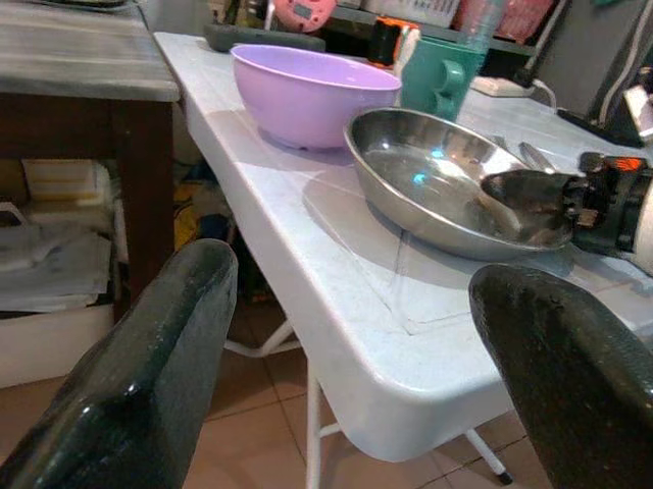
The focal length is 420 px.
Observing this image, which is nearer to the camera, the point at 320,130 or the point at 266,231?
the point at 266,231

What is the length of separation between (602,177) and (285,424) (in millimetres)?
822

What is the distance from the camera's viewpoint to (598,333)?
0.212 ft

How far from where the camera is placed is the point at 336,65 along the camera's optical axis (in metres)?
0.402

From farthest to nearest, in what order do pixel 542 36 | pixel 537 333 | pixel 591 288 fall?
pixel 542 36 → pixel 591 288 → pixel 537 333

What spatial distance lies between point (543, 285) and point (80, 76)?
46.3 centimetres

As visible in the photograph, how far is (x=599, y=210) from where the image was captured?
26.6 cm

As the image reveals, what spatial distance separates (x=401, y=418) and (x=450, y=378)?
0.090ft

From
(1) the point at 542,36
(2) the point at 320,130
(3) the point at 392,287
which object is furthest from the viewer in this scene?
(1) the point at 542,36

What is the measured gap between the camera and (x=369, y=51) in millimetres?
831

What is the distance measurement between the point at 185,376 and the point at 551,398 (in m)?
0.061

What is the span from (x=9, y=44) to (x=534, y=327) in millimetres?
576

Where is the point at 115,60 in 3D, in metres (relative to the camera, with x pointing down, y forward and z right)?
(-0.211, 0.472, -0.248)

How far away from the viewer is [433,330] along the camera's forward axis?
0.681 feet

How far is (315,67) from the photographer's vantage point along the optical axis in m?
0.399

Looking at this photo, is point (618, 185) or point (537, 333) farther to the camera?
point (618, 185)

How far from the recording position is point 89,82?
401 millimetres

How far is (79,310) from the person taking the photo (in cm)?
81.1

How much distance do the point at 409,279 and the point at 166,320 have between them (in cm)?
19.0

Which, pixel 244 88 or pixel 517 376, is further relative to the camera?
pixel 244 88

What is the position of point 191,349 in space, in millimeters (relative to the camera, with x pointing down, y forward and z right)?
(18, 69, -23)

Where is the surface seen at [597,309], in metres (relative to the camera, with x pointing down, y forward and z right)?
(0.011, 0.070, 0.045)

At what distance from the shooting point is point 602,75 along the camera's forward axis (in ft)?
2.980
